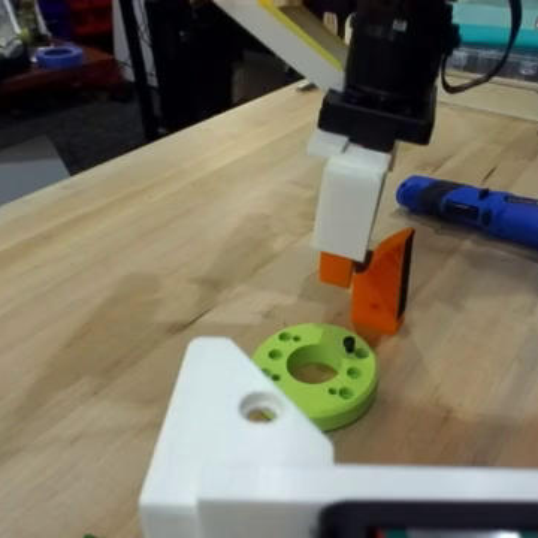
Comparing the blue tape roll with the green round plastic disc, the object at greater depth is the blue tape roll.
